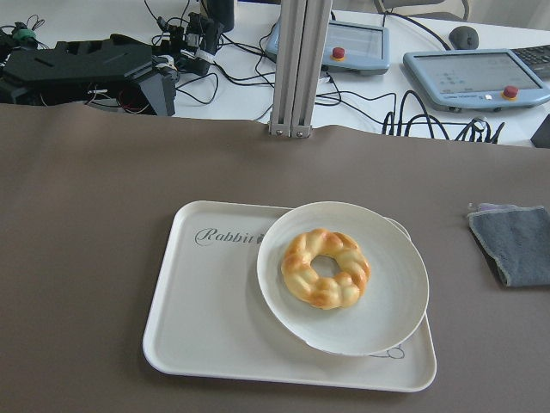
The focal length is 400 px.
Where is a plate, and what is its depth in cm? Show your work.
Position in the image: (388, 313)
Endpoints: (282, 217), (404, 339)
Apparent span = √((404 - 282)² + (339 - 217)²) = 173 px
Actual span ≈ 19.8 cm
Distance from the camera = focal length × actual span / apparent span = 400 × 19.8 / 173 = 45.8 cm
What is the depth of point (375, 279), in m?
0.48
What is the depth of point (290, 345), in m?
0.43
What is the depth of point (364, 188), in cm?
58.7
